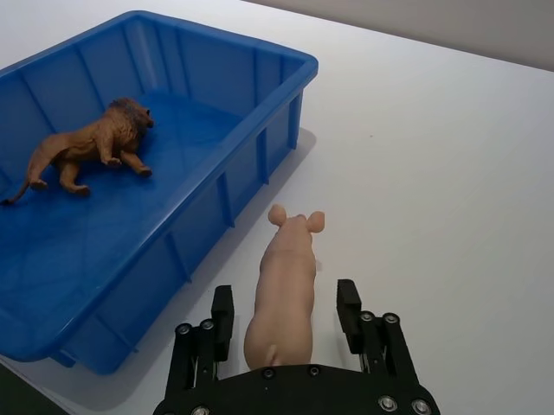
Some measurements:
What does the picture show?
A black gripper is positioned around a pink toy pig on a white table, next to a blue bin holding a toy lion.

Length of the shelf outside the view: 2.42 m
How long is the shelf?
The shelf is 2.42 m long.

Report the depth value at pixel (228, 80). [mm]
292

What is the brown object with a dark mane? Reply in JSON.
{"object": "toy lion"}

Of the pale pink pig doll near (286, 284) and the reddish-brown lion doll near (86, 152), which lies nearer to the camera?
pale pink pig doll

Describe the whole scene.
A blue plastic bin sits on a white surface with a brown toy lion lying inside it. Beside the bin, a pale pink toy pig lies between the two fingers of a black gripper.

